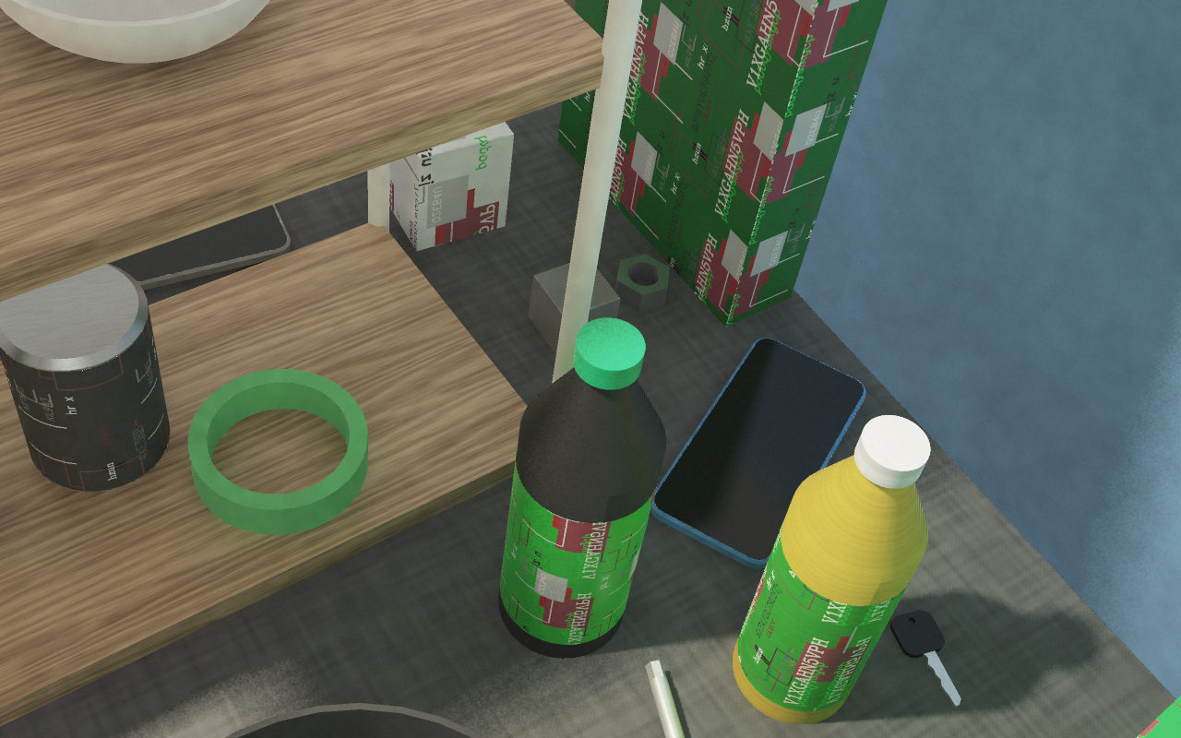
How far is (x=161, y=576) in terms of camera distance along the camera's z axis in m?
0.746

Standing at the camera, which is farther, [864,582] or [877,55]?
[877,55]

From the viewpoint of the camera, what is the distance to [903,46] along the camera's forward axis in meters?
1.131

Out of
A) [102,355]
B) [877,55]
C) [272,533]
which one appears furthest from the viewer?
[877,55]

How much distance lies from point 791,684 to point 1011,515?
1.862 ft

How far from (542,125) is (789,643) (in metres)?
0.471

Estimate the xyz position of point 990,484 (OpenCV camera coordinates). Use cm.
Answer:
(34.3, 9.9, 123.7)

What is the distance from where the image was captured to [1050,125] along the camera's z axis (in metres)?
1.033

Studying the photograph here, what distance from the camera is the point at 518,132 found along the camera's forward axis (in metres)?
1.024

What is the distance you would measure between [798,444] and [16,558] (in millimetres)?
440

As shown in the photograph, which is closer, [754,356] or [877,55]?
[754,356]

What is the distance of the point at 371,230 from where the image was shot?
0.923 m

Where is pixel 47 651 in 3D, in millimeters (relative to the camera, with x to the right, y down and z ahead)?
(-269, 140, 712)

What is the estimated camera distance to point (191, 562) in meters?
0.754

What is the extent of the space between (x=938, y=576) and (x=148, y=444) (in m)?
0.445

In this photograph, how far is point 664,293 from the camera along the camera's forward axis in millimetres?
923

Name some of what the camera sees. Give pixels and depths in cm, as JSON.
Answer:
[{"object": "can", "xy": [86, 379], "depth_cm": 70.1}]

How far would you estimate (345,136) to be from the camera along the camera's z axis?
1.857 feet
